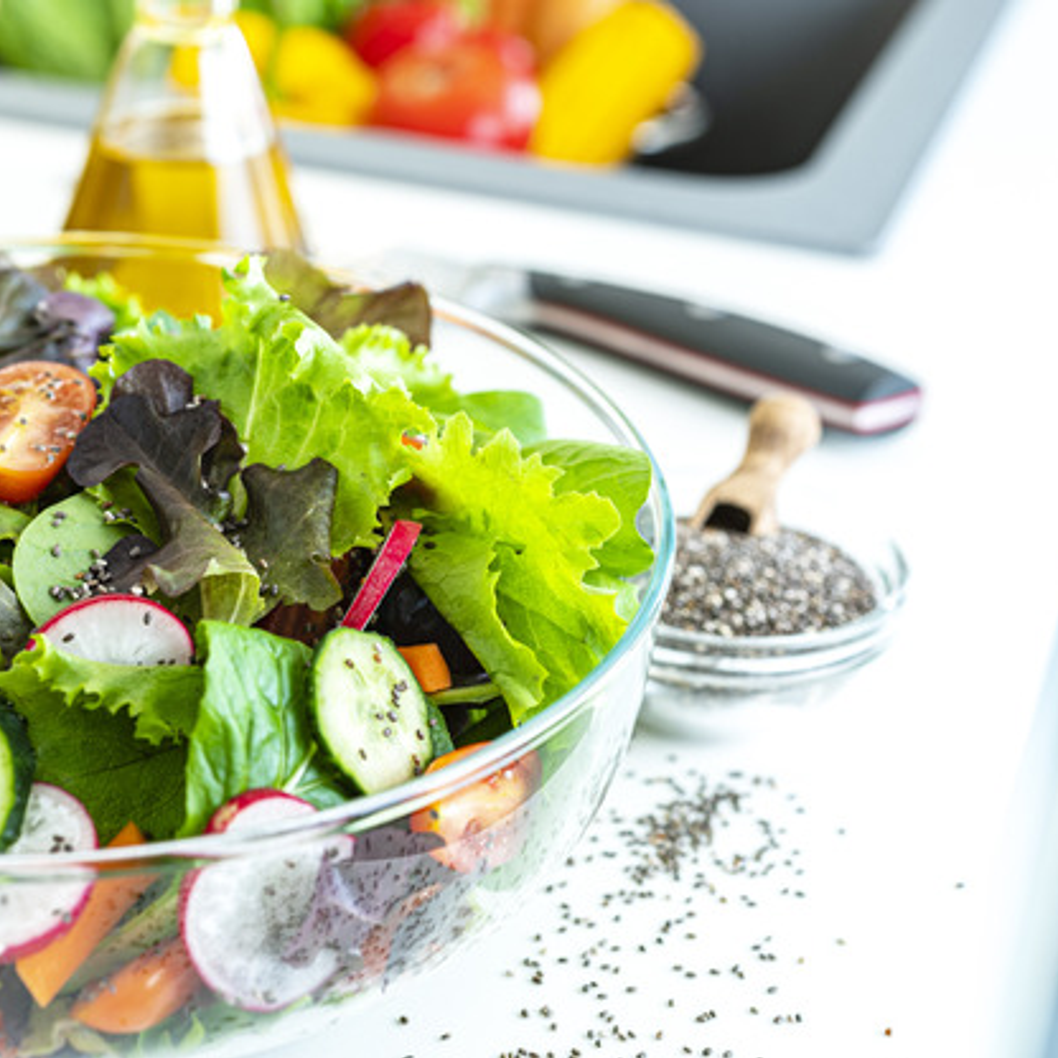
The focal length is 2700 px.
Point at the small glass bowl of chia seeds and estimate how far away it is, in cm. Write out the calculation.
Pixel: (769, 619)
Opposite edges: (652, 670), (904, 563)
Apparent span = sqrt((904 - 652)^2 + (670 - 563)^2) = 274 px
Actual span ≈ 6.2 cm
Distance = focal length * actual span / apparent span = 2700 * 6.2 / 274 = 61.1 cm
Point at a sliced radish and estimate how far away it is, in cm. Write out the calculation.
Pixel: (258, 911)
Opposite edges: (250, 1008), (265, 789)
Apparent span = sqrt((265 - 250)^2 + (1008 - 789)^2) = 220 px
Actual span ≈ 3.7 cm
Distance = focal length * actual span / apparent span = 2700 * 3.7 / 220 = 45.4 cm
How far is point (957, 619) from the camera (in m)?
0.656
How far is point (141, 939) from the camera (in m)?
0.449
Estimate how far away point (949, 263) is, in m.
0.858
